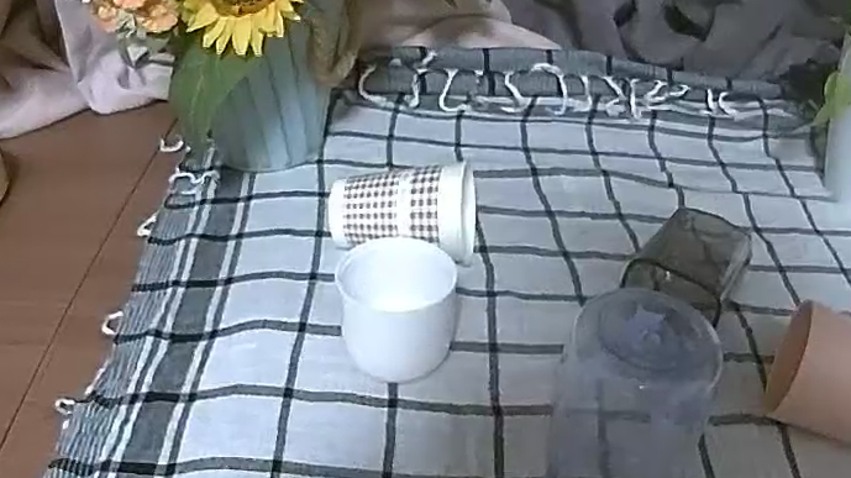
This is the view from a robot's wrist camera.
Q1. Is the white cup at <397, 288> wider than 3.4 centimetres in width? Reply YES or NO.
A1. YES

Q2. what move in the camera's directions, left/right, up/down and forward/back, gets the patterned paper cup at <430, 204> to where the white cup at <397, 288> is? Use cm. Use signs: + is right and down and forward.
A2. [-2.1, +5.7, -4.6]

